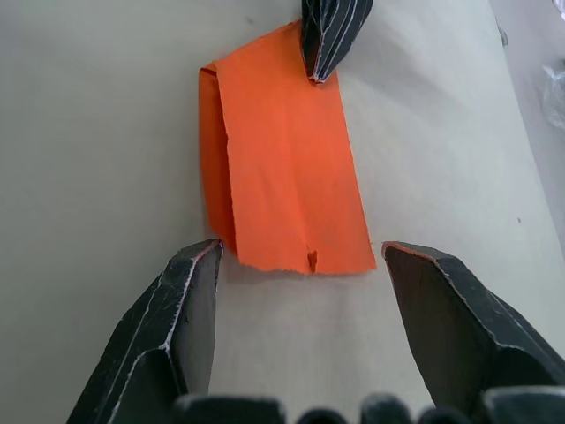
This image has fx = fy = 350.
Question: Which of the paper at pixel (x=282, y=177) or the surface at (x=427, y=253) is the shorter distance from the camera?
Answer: surface at (x=427, y=253)

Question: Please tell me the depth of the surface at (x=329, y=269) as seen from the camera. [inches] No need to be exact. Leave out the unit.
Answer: 5

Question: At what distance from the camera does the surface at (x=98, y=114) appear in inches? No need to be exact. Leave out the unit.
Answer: 4

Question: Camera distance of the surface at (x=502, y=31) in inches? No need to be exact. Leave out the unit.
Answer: 15

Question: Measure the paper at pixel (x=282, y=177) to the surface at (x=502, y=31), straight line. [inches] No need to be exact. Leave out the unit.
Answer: 15

